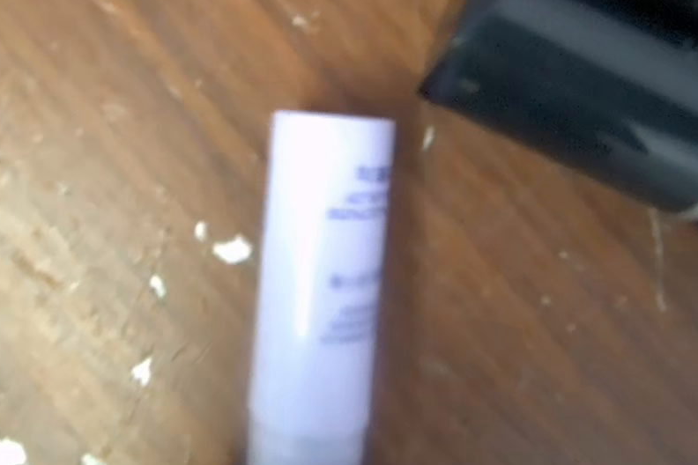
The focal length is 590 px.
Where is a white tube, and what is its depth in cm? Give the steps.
Location: (331, 157)
Edge pixels: (249, 404), (368, 414)
Size in the image = √((368 - 249)² + (414 - 404)²) = 119 px
Physical size ≈ 1.8 cm
Depth = focal length · physical size / size in the image = 590 · 1.8 / 119 = 8.9 cm
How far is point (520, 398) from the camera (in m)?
0.098
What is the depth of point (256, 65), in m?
0.096
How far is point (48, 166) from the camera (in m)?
0.099
